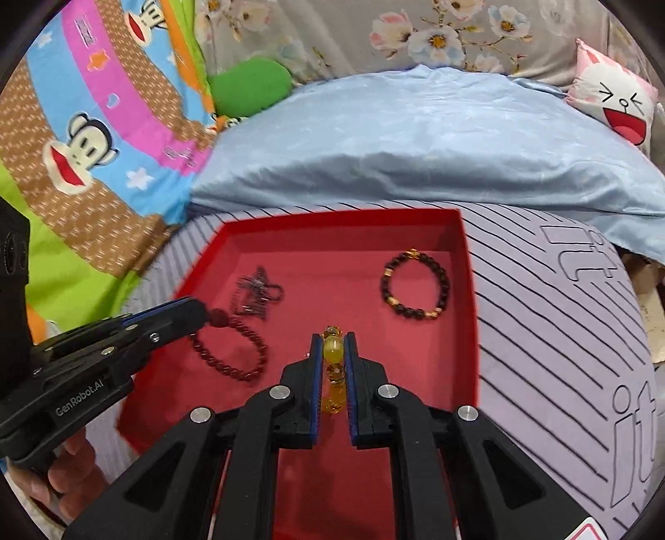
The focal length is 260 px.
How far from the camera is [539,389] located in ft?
0.403

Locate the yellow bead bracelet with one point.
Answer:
[333, 347]

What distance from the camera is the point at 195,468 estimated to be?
1.74 inches

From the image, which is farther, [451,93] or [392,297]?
[451,93]

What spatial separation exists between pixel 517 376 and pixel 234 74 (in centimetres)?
117.0

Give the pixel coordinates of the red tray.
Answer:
(468,291)

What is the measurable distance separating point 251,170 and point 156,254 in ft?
0.776

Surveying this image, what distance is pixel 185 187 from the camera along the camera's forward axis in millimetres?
435

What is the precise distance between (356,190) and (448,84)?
0.623m

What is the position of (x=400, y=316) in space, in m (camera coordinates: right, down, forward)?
(0.051, 0.029, 0.193)

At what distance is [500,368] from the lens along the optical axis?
14.4cm

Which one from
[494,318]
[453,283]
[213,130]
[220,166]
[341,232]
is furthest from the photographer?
[213,130]

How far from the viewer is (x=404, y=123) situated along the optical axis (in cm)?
37.7

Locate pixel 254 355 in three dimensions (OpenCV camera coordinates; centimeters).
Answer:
(-6.6, 6.4, 20.2)

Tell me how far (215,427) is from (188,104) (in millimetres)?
860

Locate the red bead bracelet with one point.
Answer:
(233,353)

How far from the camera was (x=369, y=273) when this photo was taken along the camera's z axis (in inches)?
8.98

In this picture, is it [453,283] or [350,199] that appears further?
[350,199]

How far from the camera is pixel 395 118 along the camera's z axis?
40.4cm

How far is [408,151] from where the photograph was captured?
12.10 inches
